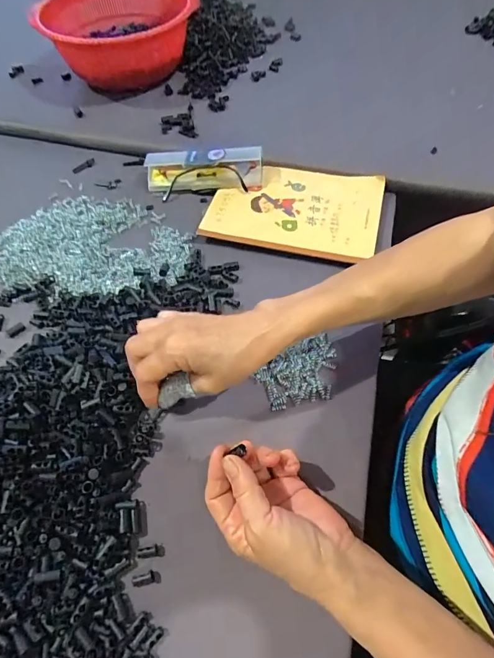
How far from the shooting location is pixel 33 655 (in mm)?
248

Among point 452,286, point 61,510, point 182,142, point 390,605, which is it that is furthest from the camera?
point 182,142

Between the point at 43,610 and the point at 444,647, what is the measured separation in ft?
0.888

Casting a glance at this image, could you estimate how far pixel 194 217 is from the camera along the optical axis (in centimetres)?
50.0

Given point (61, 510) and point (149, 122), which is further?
point (149, 122)

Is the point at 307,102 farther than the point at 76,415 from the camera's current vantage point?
Yes

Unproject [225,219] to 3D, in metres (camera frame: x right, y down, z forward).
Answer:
(-0.026, -0.134, 0.479)

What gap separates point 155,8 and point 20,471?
2.585 ft

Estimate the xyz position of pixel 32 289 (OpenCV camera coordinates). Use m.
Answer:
(-0.247, -0.044, 0.435)

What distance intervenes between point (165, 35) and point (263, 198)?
0.998 feet

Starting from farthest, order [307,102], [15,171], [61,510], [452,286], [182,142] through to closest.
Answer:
[307,102] → [15,171] → [182,142] → [452,286] → [61,510]

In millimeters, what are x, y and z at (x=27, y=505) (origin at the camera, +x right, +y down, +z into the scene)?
(-174, 141, 289)

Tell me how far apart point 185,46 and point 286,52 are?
0.177 meters

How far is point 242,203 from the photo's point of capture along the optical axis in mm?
494

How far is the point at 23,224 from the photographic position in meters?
0.478

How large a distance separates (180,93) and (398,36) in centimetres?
48.7

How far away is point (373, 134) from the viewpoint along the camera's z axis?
84.0cm

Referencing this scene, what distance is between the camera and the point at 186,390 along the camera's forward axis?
1.025 ft

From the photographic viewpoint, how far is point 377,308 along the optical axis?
32.1cm

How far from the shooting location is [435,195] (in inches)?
20.46

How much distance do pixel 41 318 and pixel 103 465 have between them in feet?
0.633

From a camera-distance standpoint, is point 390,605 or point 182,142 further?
point 182,142

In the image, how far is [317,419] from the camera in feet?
1.144
